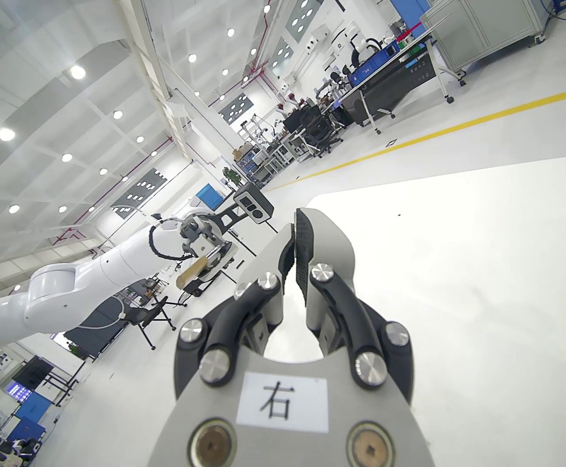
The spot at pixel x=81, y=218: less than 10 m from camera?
yes
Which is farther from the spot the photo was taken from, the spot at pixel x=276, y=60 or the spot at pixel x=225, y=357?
the spot at pixel x=276, y=60
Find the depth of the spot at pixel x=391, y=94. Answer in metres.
2.72 m
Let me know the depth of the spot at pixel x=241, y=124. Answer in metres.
6.00 m
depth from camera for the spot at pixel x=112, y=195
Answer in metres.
5.65 m
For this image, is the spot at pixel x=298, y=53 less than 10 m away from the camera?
yes
